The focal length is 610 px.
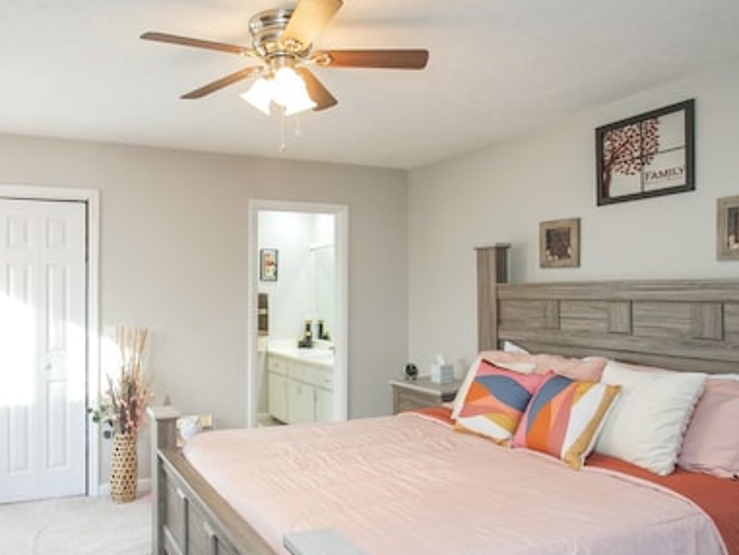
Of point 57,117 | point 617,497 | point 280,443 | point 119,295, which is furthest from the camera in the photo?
point 119,295

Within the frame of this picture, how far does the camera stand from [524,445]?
2885 millimetres

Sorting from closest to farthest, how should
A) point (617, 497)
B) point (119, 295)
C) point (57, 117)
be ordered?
point (617, 497) → point (57, 117) → point (119, 295)

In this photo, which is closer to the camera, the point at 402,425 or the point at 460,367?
the point at 402,425

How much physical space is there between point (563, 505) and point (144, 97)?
274 cm

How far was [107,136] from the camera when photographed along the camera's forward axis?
3.91 meters

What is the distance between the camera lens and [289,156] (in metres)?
4.64

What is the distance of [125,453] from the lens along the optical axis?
392 centimetres

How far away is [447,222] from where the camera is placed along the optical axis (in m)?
4.83

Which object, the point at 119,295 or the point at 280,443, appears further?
the point at 119,295

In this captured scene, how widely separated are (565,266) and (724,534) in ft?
6.34

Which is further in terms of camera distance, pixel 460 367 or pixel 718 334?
pixel 460 367

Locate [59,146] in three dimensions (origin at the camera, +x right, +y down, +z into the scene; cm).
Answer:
(-211, -89, 393)

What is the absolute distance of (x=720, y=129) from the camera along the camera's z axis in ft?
10.1

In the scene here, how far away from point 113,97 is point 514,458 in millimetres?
2685

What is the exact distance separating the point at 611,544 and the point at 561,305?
1.98m

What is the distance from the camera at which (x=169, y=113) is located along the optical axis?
3.45 m

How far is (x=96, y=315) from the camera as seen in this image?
3.99 m

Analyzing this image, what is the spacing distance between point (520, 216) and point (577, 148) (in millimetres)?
566

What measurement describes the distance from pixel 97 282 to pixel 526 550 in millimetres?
3305

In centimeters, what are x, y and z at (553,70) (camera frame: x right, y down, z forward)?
(85, -97, 304)

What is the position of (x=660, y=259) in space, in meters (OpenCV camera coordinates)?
(1.47, -0.09, 3.34)

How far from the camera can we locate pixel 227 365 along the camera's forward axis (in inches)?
176
